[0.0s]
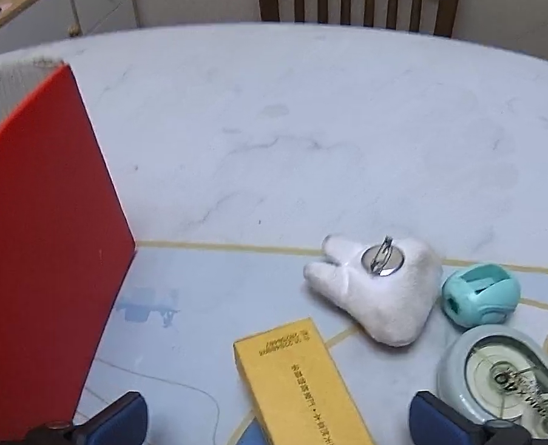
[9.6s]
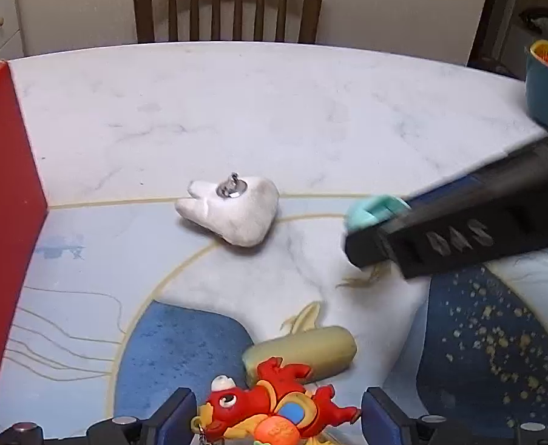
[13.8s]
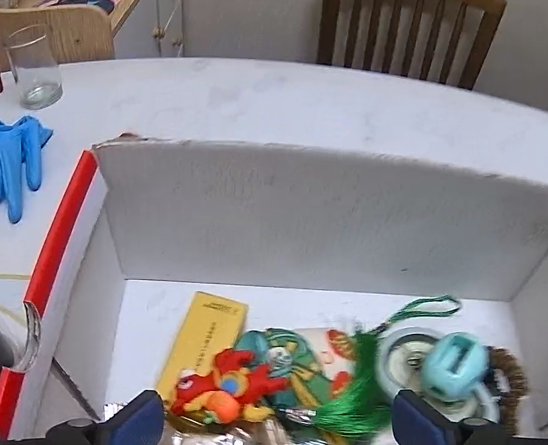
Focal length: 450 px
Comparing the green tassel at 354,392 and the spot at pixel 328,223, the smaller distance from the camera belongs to the green tassel at 354,392.
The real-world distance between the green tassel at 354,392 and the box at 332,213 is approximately 9.6 cm.
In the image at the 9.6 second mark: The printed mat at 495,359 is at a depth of 21.7 cm.
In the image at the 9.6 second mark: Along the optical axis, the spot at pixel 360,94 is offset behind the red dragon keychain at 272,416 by 30.1 cm.
